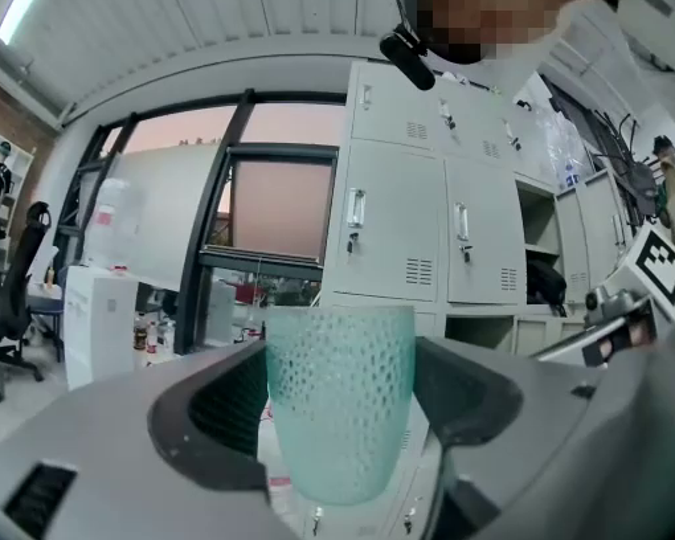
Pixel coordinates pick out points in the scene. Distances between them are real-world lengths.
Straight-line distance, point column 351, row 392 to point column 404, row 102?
Roughly 81.1 cm.
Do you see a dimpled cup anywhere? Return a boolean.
True
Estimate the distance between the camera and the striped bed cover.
This image doesn't seem to have a striped bed cover in it.
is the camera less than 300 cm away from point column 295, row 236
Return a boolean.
True
